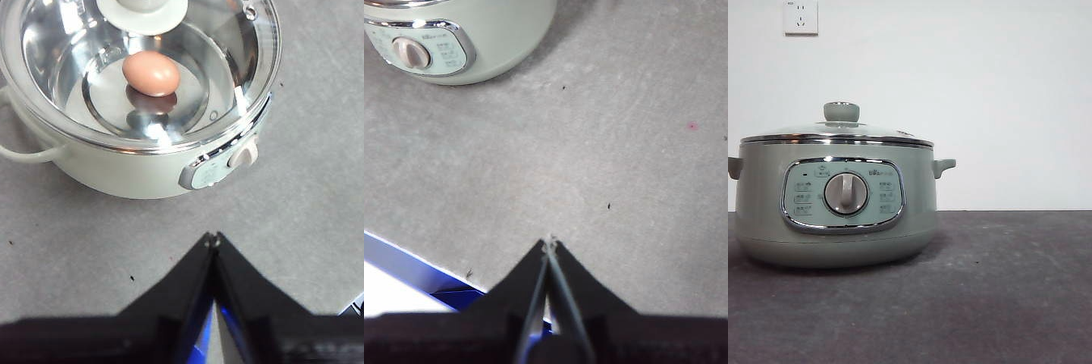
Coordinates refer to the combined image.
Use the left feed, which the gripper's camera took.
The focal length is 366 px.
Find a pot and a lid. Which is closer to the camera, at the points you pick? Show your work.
Pot: at (122, 170), depth ~ 30.3 cm
Lid: at (215, 24), depth ~ 39.6 cm
Depths: 30.3 < 39.6
Closer: pot
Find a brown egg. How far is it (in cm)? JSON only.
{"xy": [151, 73], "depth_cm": 37.8}
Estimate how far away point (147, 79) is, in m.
0.38
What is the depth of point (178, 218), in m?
0.40
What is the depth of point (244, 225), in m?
0.41
